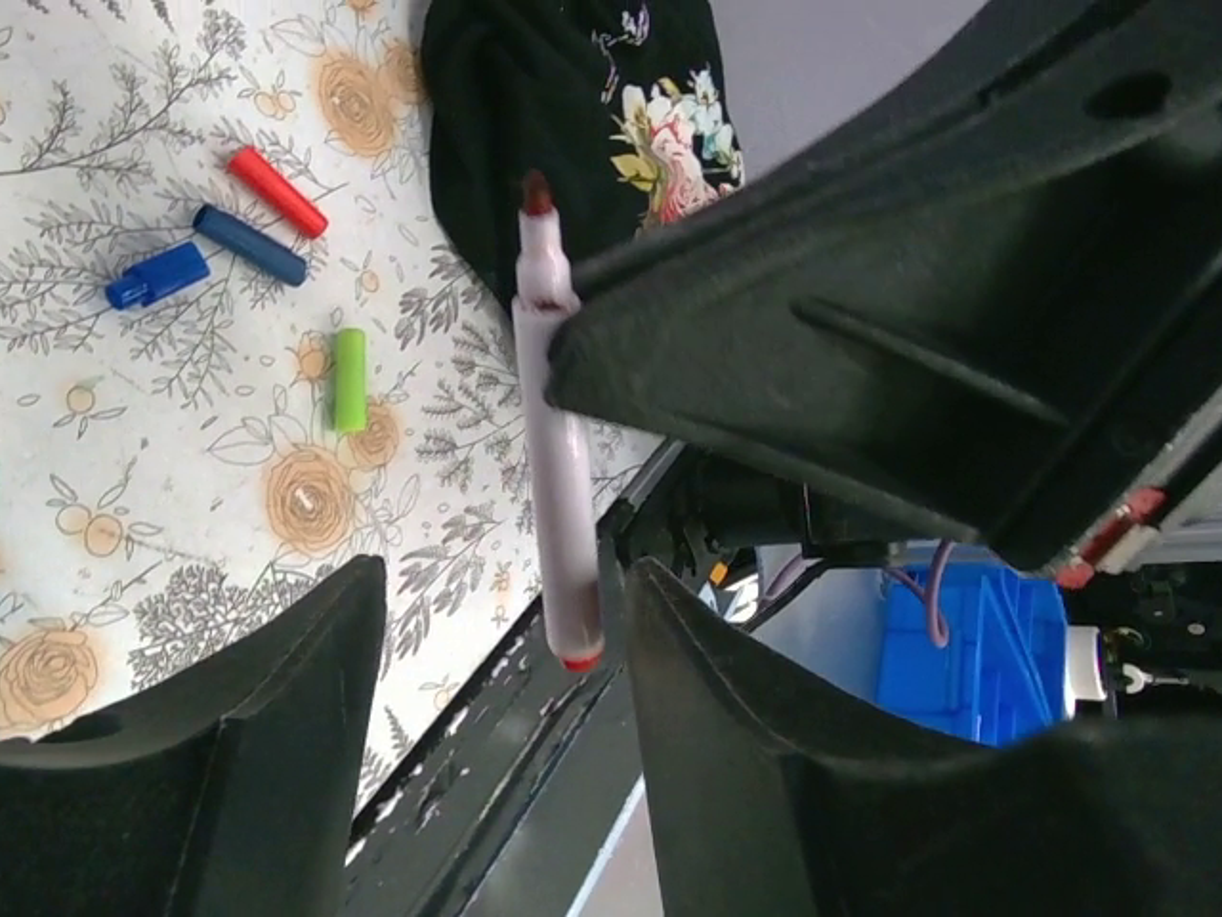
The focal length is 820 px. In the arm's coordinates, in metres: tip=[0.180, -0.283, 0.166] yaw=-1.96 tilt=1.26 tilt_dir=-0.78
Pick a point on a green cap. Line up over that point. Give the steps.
Green cap: pixel (352, 377)
Spot straight below the gripper: (114, 596)
Error right in the image ≈ 0.078 m
Error up in the image ≈ 0.087 m
Image right, in the arm's axes = (cos(yaw), sin(yaw)) = (cos(-1.96), sin(-1.96)) = (-0.379, -0.925)
Image up, in the arm's axes = (-sin(yaw), cos(yaw)) = (0.925, -0.379)
Move = error right · image right + error up · image up = 0.078 · (-0.379, -0.925) + 0.087 · (0.925, -0.379) = (0.051, -0.105) m
New position = tip + move = (0.180, -0.283) + (0.051, -0.105) = (0.231, -0.388) m
Distance to move = √(0.051² + (-0.105)²) = 0.117 m
Lined up before moving (within 0.02 m)? 0.117 ≥ 0.02, so no
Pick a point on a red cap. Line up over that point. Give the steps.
Red cap: pixel (279, 191)
Spot straight below the gripper: (114, 596)
Error right in the image ≈ 0.040 m
Error up in the image ≈ 0.149 m
Image right, in the arm's axes = (cos(yaw), sin(yaw)) = (cos(-1.96), sin(-1.96)) = (-0.379, -0.925)
Image up, in the arm's axes = (-sin(yaw), cos(yaw)) = (0.925, -0.379)
Move = error right · image right + error up · image up = 0.040 · (-0.379, -0.925) + 0.149 · (0.925, -0.379) = (0.123, -0.093) m
New position = tip + move = (0.180, -0.283) + (0.123, -0.093) = (0.303, -0.376) m
Distance to move = √(0.123² + (-0.093)²) = 0.154 m
Lined up before moving (within 0.02 m)? 0.154 ≥ 0.02, so no
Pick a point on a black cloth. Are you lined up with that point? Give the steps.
Black cloth: pixel (566, 94)
Spot straight below the gripper: (114, 596)
Error right in the image ≈ 0.167 m
Error up in the image ≈ 0.244 m
Image right, in the arm's axes = (cos(yaw), sin(yaw)) = (cos(-1.96), sin(-1.96)) = (-0.379, -0.925)
Image up, in the arm's axes = (-sin(yaw), cos(yaw)) = (0.925, -0.379)
Move = error right · image right + error up · image up = 0.167 · (-0.379, -0.925) + 0.244 · (0.925, -0.379) = (0.162, -0.247) m
New position = tip + move = (0.180, -0.283) + (0.162, -0.247) = (0.342, -0.530) m
Distance to move = √(0.162² + (-0.247)²) = 0.295 m
Lined up (within 0.02 m)? 0.295 ≥ 0.02, so no
